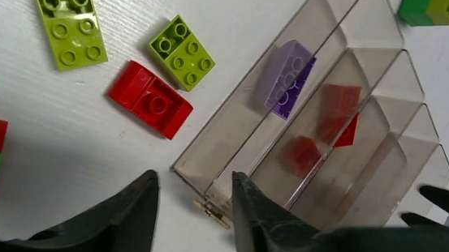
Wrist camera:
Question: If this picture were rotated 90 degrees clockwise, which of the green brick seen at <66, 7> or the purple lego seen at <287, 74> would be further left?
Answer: the purple lego

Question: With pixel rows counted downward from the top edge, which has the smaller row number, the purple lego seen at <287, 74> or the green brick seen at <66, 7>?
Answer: the green brick

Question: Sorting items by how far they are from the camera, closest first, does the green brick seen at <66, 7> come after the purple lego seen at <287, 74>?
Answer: no

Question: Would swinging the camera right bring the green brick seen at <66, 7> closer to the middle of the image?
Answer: no

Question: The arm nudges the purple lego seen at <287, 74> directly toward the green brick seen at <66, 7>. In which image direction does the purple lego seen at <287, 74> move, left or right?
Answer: left

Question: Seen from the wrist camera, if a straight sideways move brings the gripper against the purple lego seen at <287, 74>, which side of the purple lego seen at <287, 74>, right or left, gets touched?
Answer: left

